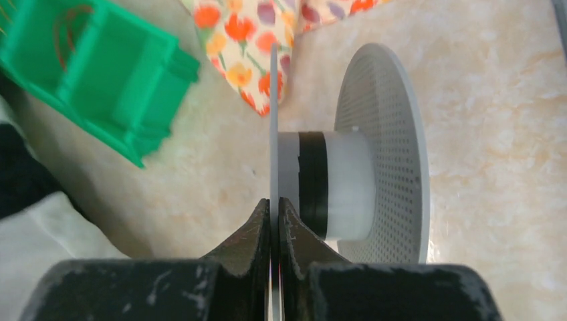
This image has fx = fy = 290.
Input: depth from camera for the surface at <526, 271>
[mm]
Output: 320
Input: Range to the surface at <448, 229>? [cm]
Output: 34
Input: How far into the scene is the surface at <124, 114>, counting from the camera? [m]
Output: 0.44
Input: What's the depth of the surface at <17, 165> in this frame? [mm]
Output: 378
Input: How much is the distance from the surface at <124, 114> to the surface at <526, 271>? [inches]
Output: 22
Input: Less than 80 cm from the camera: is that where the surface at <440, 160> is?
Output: Yes
